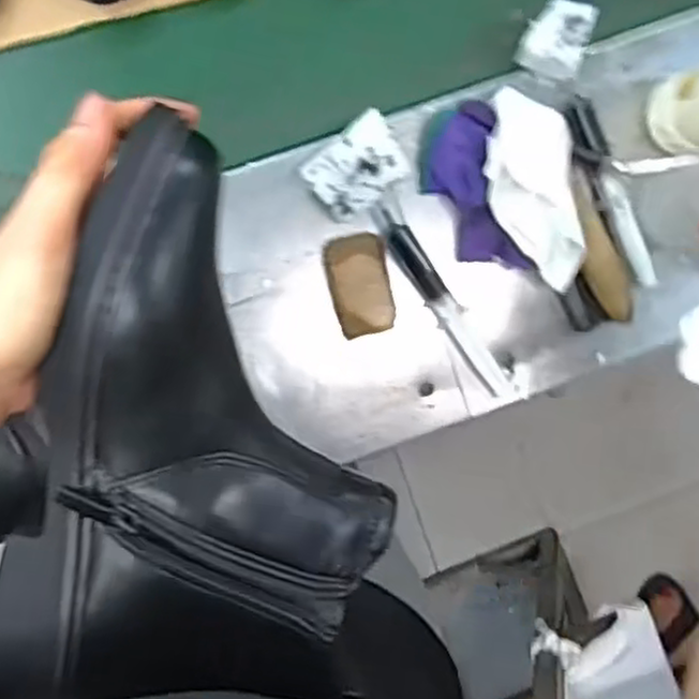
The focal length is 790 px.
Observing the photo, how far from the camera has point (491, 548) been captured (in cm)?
144.2

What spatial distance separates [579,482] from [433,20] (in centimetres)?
101.8

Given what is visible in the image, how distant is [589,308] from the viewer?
603 mm

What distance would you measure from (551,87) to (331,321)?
0.805ft

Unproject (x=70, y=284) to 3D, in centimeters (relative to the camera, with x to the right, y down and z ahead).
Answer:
(-9.9, -2.3, 27.3)

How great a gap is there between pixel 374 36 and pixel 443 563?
39.72 inches

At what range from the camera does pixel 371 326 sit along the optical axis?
567 millimetres

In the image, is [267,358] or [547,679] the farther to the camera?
[547,679]

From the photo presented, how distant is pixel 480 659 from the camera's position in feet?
4.76

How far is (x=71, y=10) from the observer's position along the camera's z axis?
1.840 feet

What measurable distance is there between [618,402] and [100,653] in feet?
4.05

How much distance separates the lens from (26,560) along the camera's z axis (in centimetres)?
30.8

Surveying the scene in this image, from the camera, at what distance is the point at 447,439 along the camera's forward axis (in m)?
1.40

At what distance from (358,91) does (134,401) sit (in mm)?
476

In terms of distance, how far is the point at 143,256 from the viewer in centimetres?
28.9

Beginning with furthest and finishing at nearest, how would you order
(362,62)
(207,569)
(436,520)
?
(436,520), (362,62), (207,569)

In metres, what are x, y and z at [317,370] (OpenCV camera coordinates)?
(-0.024, 0.015, 0.575)

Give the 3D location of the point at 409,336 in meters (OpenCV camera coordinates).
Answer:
(0.043, -0.011, 0.593)

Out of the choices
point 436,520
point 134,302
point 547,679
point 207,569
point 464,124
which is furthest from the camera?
point 436,520

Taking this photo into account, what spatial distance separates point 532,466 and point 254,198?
1070mm

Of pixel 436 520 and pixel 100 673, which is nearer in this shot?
pixel 100 673

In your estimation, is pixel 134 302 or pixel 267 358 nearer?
pixel 134 302

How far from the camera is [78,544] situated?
31.2 centimetres
